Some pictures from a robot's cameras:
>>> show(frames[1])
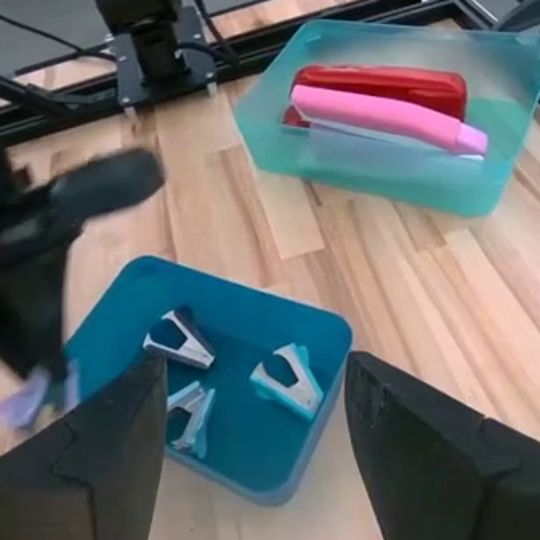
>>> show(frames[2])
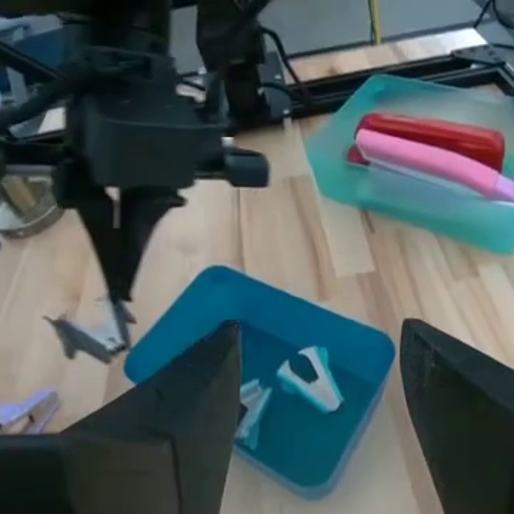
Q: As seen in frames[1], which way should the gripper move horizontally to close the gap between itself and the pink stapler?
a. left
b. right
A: b
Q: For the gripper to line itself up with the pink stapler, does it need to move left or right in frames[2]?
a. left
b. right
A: b
